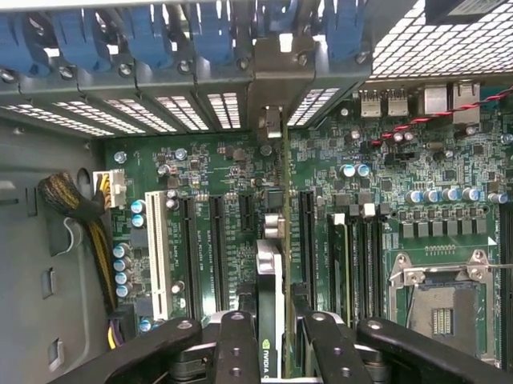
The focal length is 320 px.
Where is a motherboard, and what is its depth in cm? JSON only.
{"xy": [390, 234], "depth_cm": 22.4}
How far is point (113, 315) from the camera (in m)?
0.21
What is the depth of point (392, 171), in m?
0.22
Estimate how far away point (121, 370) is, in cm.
7.7
